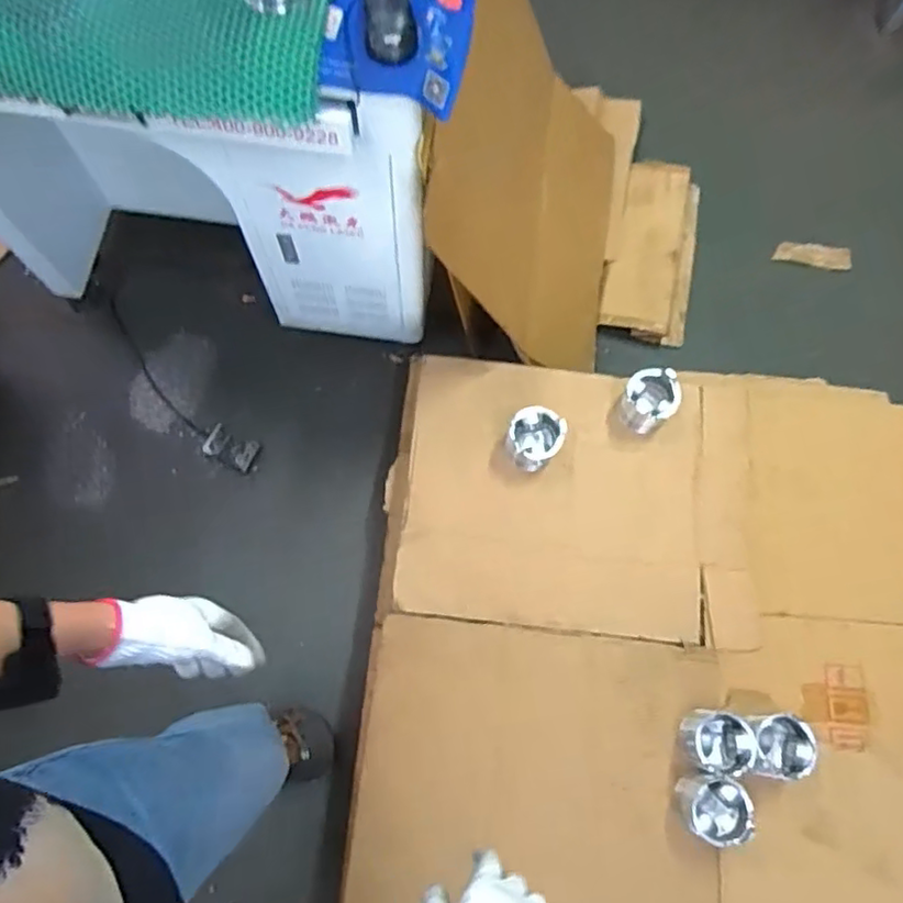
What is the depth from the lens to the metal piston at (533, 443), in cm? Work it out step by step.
Opposite edges: (534, 405), (534, 472)
Physical size across the view ≈ 11.9 cm
Size in pixels = 472 − 405 = 67 px
Focal length ≈ 690 px
Depth = focal length × physical size / size in pixels = 690 × 11.9 / 67 = 122.6 cm
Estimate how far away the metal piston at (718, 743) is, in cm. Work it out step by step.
Opposite edges: (679, 743), (757, 743)
Physical size across the view ≈ 12.3 cm
Size in pixels = 757 − 679 = 78 px
Depth = focal length × physical size / size in pixels = 690 × 12.3 / 78 = 108.8 cm
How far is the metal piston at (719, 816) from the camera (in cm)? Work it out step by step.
Opposite edges: (677, 805), (754, 805)
Physical size across the view ≈ 11.7 cm
Size in pixels = 754 − 677 = 77 px
Depth = focal length × physical size / size in pixels = 690 × 11.7 / 77 = 104.8 cm
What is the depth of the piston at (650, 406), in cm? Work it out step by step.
Opposite edges: (646, 368), (646, 435)
Physical size across the view ≈ 12.3 cm
Size in pixels = 435 − 368 = 67 px
Depth = focal length × physical size / size in pixels = 690 × 12.3 / 67 = 126.7 cm
